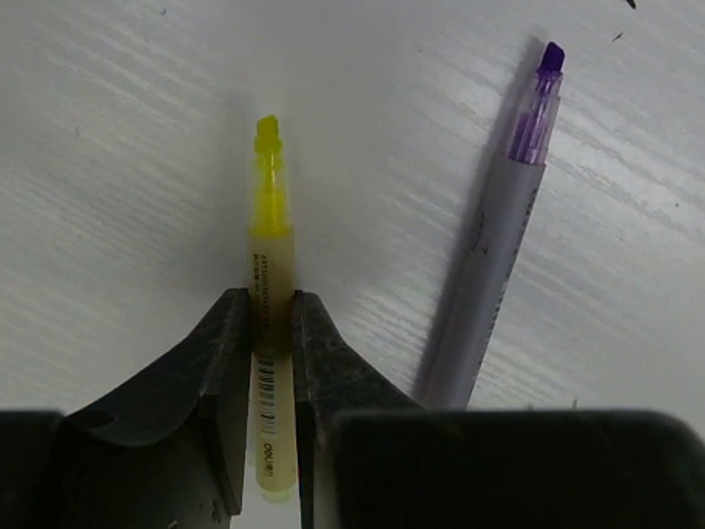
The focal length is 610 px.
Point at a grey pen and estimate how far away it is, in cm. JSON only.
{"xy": [512, 182], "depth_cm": 13.8}
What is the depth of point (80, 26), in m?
0.132
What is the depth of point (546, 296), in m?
0.156
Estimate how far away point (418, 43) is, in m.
0.134
